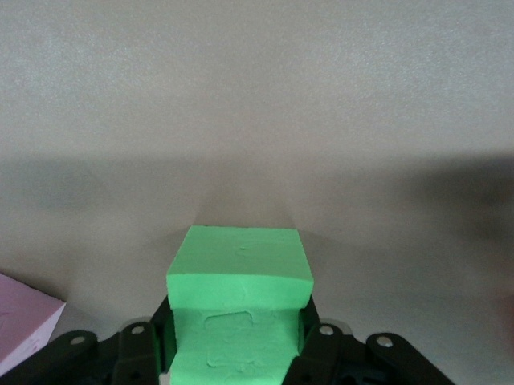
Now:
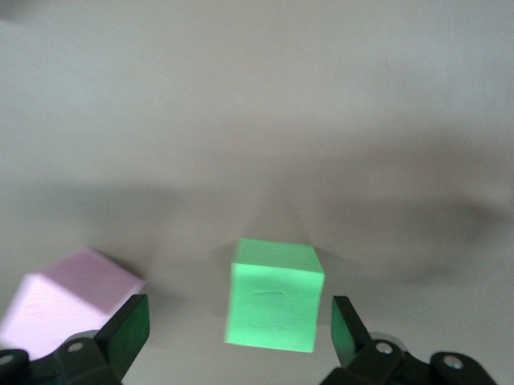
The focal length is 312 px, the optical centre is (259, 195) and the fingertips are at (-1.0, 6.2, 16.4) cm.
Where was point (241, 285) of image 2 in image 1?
[186, 307]
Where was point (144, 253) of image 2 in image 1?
[58, 262]
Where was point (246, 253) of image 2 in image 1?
[196, 251]
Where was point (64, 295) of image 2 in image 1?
out of view
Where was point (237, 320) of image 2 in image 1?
[185, 358]
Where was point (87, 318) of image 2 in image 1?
out of view
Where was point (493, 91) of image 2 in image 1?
out of view
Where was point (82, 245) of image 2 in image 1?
out of view
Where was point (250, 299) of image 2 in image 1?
[202, 327]
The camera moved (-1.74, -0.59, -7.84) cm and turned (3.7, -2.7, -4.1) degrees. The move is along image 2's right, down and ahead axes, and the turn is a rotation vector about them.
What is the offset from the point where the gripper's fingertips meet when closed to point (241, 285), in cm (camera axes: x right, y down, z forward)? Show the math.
Match in image 1: (186, 307)
Lens distortion: small
Corrected for the turn = (186, 307) rotated by (-3.7, 2.7, 4.1) degrees = (191, 324)
Disparity in x = 191 - 241 = -50 px
Pixels from centre = 191 - 259 = -68 px
Depth = (focal length * move right - pixels from centre * move ahead) / disparity = (312 * (-1.74) - (-68) * (-7.84)) / (-50) = (-542.88 - 533.12) / (-50) = -1076 / (-50) = 21.5 cm
Right of the camera = (x - centre x) * depth / focal length = (241 - 259) * 21.5 / 312 = -1.2 cm
Down from the camera = (y - centre y) * depth / focal length = (285 - 195) * 21.5 / 312 = 6.2 cm
Offset = (right, down, depth) - fingertips = (-1.2, 6.2, 21.5) - (-1.0, 6.2, 16.4) = (-0.2, 0.0, 5.1) cm
Between the fingers? no
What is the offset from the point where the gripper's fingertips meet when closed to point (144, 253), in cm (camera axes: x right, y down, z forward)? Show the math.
Match in image 1: (58, 262)
Lens distortion: small
Corrected for the turn = (58, 262) rotated by (-3.7, 2.7, 4.1) degrees = (71, 267)
Disparity in x = 71 - 144 = -73 px
Pixels from centre = 71 - 259 = -188 px
Depth = (focal length * move right - pixels from centre * move ahead) / disparity = (312 * (-1.74) - (-188) * (-7.84)) / (-73) = (-542.88 - 1473.92) / (-73) = -2016.8 / (-73) = 27.6 cm
Right of the camera = (x - centre x) * depth / focal length = (144 - 259) * 27.6 / 312 = -10.2 cm
Down from the camera = (y - centre y) * depth / focal length = (253 - 195) * 27.6 / 312 = 5.1 cm
Offset = (right, down, depth) - fingertips = (-10.2, 5.1, 27.6) - (-1.0, 6.2, 16.4) = (-9.2, -1.1, 11.2) cm
Between the fingers? no
